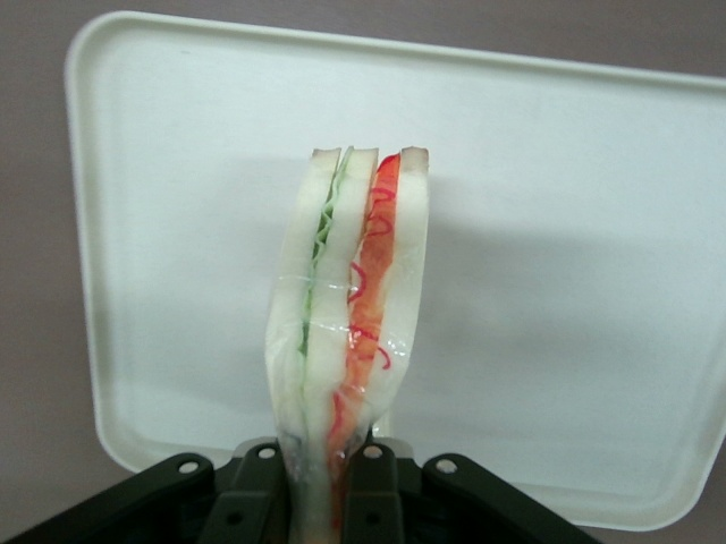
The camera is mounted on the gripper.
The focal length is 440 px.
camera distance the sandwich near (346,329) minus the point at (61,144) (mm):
-99
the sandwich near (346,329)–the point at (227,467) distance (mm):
50
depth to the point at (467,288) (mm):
246
